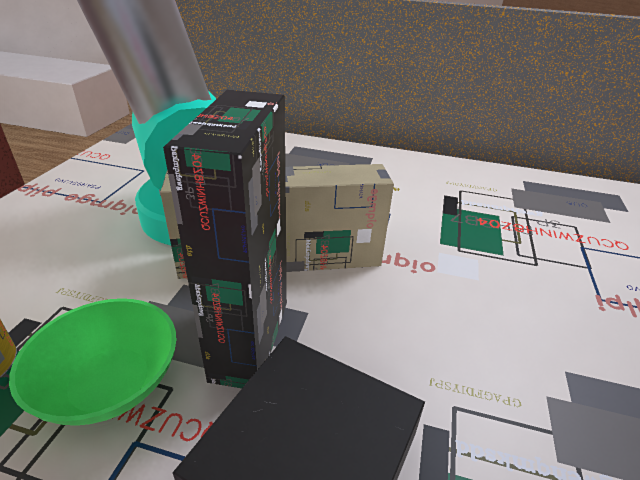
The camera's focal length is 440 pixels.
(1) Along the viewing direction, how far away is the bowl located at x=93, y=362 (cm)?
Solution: 31.0 centimeters
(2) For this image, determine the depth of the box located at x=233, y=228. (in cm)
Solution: 22.1 centimeters
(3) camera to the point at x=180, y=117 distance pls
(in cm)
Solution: 35.8 centimeters
